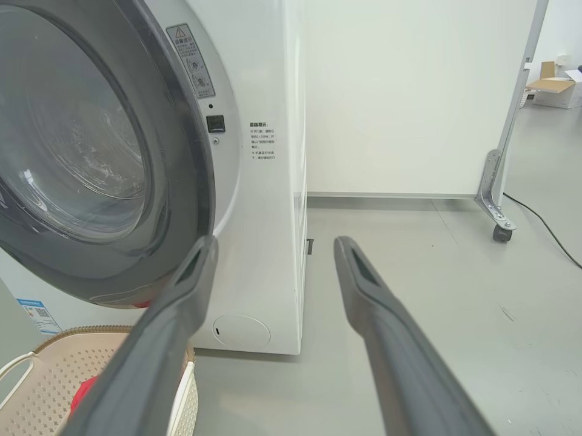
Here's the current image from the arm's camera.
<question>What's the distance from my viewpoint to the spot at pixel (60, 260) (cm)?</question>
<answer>It's roughly 41.0 centimeters from the lens.</answer>
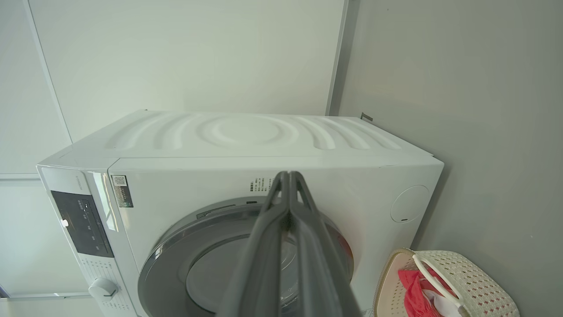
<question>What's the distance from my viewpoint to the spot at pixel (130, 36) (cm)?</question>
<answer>It's roughly 62.1 centimeters from the lens.</answer>
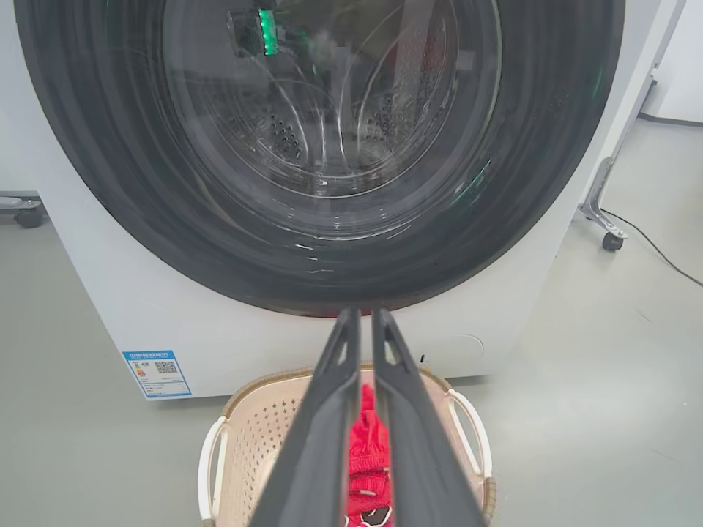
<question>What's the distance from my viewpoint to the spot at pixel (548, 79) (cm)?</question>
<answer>It's roughly 28.3 centimeters from the lens.</answer>
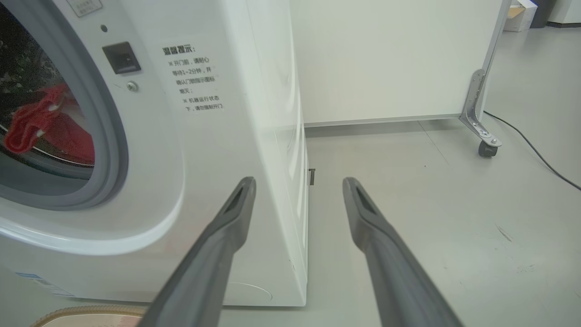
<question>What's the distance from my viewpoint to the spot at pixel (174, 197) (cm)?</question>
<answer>It's roughly 24.6 centimeters from the lens.</answer>
